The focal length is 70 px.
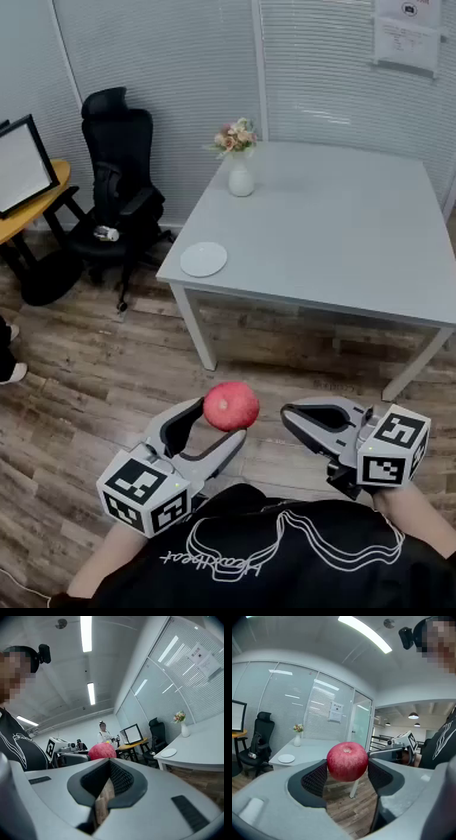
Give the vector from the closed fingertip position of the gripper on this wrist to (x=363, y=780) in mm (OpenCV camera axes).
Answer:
(400, 1148, 1113)

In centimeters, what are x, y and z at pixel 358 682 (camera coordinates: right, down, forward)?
(47.7, -153.7, 195.7)

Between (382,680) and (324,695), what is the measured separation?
259.4cm

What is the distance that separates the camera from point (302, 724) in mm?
1340

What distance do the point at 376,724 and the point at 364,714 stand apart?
3.11m

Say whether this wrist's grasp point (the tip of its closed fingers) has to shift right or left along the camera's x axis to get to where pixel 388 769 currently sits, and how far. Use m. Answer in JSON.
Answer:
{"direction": "right", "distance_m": 0.027}

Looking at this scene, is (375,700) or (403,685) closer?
(403,685)

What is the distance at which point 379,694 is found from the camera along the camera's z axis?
7.490ft

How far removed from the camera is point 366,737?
2312 millimetres

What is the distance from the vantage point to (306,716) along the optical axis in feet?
4.47

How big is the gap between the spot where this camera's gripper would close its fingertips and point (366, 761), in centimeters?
2.6

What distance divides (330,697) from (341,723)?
27.94 inches

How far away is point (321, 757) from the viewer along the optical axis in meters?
0.70

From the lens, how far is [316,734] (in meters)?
1.48

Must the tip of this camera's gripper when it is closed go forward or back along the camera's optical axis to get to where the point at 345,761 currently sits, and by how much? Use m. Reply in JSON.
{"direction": "back", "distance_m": 0.027}

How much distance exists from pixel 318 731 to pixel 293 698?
0.95m

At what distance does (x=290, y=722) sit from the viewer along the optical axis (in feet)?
3.98

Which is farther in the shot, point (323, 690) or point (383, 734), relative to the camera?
point (383, 734)

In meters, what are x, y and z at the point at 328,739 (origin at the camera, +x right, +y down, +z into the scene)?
(-0.399, 0.299, 1.619)

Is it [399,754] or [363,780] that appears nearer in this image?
[399,754]

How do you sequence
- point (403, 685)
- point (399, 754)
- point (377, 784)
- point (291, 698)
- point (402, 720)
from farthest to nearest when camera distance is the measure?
point (402, 720) > point (403, 685) > point (291, 698) > point (399, 754) > point (377, 784)

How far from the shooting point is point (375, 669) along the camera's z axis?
2092mm

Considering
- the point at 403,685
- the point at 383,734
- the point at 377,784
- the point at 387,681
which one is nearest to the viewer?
the point at 377,784

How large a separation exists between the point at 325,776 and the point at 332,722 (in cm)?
160.3

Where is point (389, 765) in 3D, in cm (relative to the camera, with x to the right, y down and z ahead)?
(5.1, 4.3, 5.9)

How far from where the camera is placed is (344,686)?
174.2cm

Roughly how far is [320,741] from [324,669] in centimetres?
187.6
